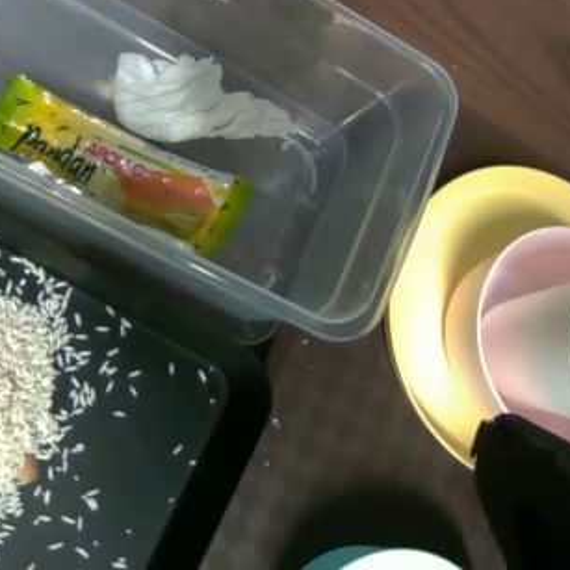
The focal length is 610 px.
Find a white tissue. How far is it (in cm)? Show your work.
Position in the image: (171, 103)
Opposite edges: (113, 95), (272, 105)
Size in pixels = √((272 - 113)² + (105 - 95)²) = 159 px
Actual size ≈ 8.5 cm
Distance from the camera = focal length · actual size / size in pixels = 610 · 8.5 / 159 = 32.6 cm
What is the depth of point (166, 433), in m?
0.305
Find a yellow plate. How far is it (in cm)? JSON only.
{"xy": [498, 201], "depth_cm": 36.7}
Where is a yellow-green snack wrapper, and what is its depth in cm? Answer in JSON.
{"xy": [181, 197], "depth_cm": 31.0}
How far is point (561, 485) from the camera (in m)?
0.075
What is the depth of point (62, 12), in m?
0.333
